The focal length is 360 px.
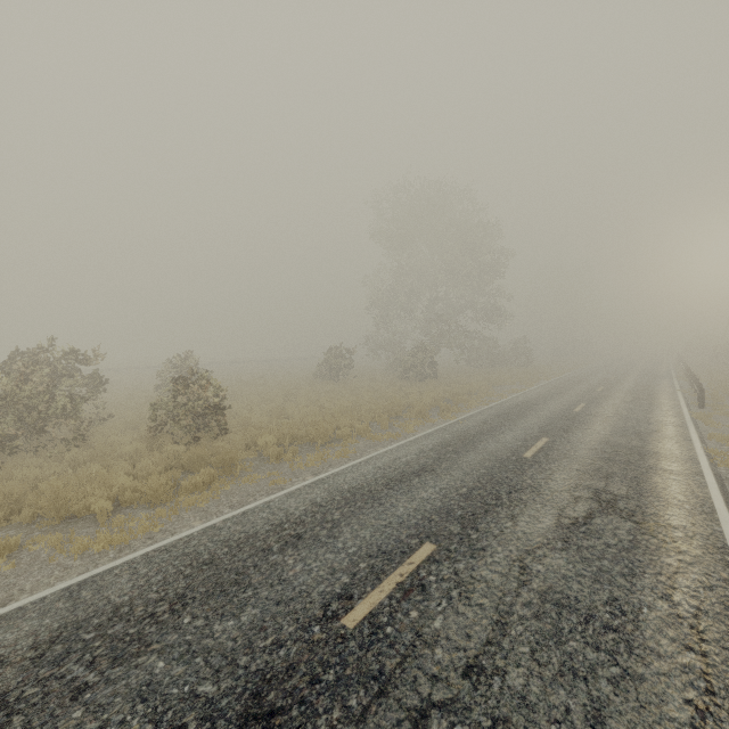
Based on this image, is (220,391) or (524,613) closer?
(524,613)

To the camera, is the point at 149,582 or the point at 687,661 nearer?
the point at 687,661

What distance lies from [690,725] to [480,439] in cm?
850

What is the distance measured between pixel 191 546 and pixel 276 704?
10.8ft

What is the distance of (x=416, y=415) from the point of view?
1616cm

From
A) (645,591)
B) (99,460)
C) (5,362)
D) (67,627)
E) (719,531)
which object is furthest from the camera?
(5,362)

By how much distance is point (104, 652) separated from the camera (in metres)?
3.75

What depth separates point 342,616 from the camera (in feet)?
13.6

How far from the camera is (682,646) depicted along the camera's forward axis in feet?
12.4

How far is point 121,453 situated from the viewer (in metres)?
11.0

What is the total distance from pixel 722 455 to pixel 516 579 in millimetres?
9738

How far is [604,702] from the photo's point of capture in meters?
3.18

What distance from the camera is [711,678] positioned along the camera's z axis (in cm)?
343

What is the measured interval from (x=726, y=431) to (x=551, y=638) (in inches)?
560

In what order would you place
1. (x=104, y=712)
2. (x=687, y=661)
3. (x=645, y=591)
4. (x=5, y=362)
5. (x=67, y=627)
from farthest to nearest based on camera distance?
(x=5, y=362) → (x=645, y=591) → (x=67, y=627) → (x=687, y=661) → (x=104, y=712)

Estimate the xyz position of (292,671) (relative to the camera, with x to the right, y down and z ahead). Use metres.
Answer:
(-0.69, 2.91, 3.46)

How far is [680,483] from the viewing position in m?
7.96

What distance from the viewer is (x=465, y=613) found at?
4.18 meters

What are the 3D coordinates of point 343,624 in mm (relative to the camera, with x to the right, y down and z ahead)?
(-232, 2867, 4016)

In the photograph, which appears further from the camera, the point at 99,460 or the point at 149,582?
the point at 99,460

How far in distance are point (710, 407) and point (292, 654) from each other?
21.9 metres

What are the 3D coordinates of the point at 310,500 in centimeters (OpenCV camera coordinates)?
(-109, 274, 732)
